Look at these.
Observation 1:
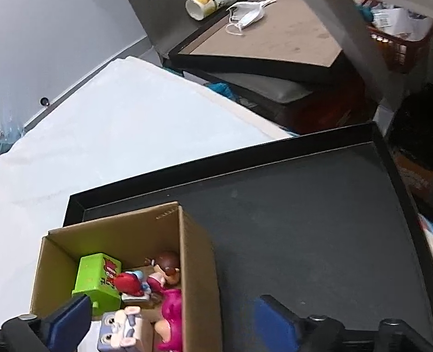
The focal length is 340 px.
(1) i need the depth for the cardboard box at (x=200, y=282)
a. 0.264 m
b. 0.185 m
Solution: a
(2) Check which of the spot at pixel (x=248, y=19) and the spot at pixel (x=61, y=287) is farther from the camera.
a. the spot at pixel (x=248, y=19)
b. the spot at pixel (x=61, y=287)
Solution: a
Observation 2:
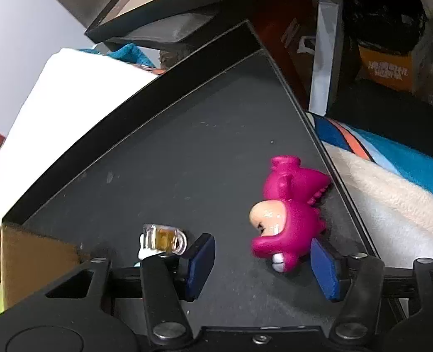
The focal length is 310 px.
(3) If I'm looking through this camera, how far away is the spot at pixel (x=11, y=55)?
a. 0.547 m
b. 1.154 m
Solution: b
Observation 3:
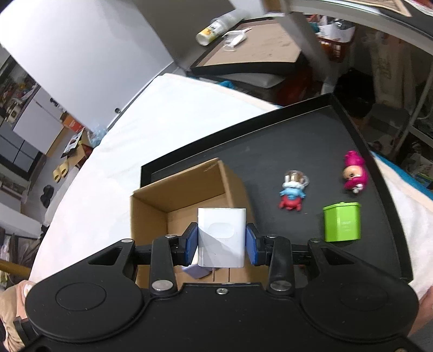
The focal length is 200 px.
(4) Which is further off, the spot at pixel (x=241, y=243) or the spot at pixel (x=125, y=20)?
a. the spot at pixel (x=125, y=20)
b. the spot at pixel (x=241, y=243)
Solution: a
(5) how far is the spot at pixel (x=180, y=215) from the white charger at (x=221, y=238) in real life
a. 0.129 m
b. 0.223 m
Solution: b
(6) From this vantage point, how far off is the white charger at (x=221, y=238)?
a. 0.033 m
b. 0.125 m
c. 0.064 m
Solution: b
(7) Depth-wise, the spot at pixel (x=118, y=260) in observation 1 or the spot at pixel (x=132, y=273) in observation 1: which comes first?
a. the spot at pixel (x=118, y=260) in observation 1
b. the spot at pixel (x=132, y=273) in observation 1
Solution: b
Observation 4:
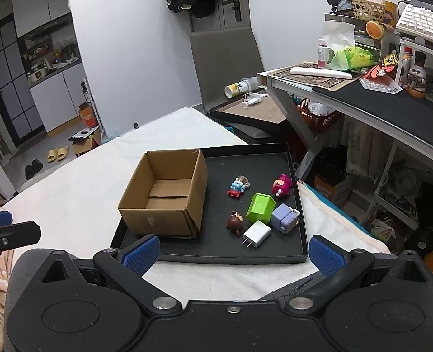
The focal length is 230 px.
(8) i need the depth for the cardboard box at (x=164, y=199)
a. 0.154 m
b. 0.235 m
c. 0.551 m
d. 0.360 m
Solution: c
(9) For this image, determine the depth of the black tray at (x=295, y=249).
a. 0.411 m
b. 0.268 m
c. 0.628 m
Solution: a
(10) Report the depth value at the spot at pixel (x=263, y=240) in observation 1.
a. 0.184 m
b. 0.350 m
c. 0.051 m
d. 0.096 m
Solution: b
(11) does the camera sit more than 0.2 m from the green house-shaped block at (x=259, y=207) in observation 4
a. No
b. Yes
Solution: b
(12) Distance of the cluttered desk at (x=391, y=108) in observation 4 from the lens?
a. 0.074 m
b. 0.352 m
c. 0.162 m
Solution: b
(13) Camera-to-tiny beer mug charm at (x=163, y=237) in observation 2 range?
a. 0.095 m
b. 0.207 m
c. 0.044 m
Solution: b
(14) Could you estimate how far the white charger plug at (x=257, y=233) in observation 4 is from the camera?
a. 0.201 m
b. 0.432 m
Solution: b
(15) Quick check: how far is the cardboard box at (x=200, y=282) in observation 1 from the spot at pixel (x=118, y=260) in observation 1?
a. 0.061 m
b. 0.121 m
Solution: b
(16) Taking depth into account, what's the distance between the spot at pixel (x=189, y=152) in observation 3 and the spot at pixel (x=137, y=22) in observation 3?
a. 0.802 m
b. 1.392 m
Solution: b
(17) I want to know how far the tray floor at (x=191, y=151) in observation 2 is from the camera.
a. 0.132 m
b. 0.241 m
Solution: b
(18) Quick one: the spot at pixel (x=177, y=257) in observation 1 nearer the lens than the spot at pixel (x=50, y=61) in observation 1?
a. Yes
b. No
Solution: a
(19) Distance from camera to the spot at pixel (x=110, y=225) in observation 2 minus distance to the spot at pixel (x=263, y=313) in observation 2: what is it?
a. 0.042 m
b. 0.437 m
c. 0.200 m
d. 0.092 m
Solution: d
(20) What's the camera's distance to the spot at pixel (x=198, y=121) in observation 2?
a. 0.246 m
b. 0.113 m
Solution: a
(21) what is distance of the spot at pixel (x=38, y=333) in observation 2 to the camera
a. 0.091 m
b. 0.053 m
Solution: b
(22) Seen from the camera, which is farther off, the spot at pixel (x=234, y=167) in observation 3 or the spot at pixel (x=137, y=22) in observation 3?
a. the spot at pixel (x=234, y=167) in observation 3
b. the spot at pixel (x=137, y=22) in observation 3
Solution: b
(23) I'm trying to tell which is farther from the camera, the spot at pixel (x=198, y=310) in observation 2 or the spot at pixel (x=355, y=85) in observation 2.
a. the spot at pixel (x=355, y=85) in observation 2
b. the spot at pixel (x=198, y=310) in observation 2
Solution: a
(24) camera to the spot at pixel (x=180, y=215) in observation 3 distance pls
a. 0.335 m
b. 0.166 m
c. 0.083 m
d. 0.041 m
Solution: a
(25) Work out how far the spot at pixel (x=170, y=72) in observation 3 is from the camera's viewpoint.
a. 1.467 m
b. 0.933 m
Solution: a
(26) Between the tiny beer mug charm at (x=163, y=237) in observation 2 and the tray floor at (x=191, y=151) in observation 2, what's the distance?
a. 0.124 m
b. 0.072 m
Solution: b
